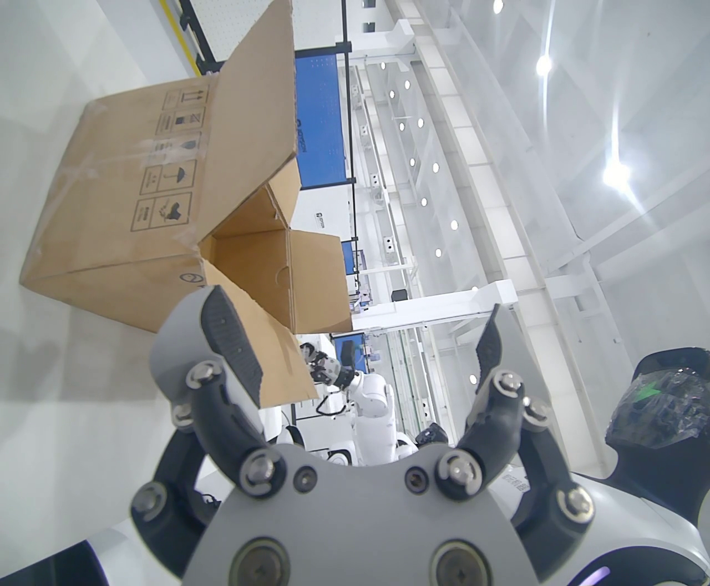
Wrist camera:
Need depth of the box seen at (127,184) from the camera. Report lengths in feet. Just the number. 0.7
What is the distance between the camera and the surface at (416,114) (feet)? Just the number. 21.1
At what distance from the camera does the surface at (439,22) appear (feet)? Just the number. 18.2
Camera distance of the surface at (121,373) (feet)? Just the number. 0.9
